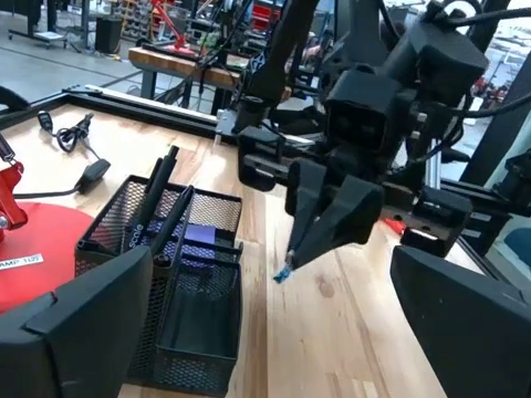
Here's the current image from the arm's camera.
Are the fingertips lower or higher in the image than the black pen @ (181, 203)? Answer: lower
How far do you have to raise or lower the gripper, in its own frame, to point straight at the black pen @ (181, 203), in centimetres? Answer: 3.4 cm down
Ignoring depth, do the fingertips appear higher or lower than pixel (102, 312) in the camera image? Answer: higher
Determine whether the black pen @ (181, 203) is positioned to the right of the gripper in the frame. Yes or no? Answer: no
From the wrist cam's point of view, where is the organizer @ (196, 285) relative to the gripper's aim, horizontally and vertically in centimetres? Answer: 5.7 cm left, 12.8 cm down
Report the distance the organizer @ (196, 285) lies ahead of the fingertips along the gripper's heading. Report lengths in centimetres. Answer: 18.3 cm
